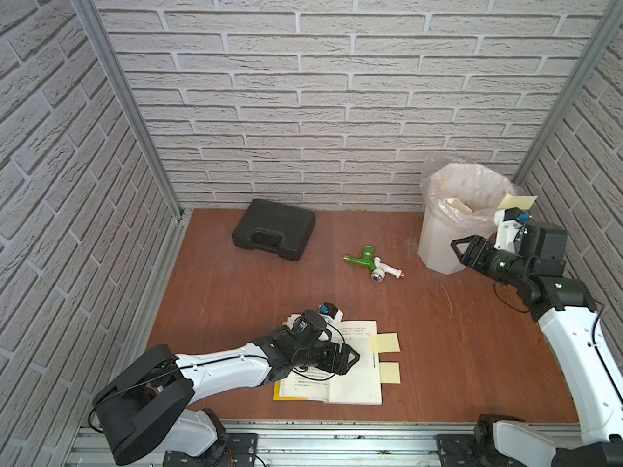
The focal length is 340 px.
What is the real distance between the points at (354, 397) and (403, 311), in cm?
29.5
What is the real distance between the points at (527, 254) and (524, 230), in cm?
4.0
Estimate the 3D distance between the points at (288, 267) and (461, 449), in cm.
65.6
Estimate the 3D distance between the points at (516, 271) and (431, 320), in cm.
40.0
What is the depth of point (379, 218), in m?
1.220
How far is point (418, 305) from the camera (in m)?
0.995
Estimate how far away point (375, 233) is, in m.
1.187
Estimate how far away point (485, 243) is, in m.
0.660
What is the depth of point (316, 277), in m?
1.059
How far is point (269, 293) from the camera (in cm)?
101.4
